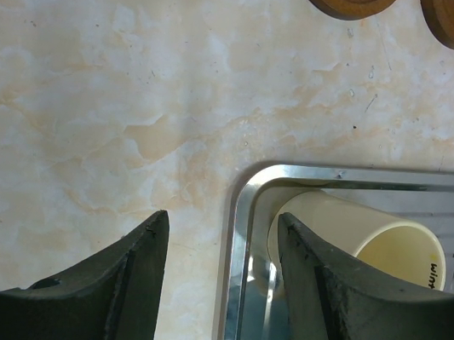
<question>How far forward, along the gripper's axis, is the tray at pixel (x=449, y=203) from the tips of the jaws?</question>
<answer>11.4 centimeters.</answer>
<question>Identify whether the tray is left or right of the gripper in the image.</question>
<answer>Right.</answer>
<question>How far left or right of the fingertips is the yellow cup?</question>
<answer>Right: 11.9 centimeters.</answer>
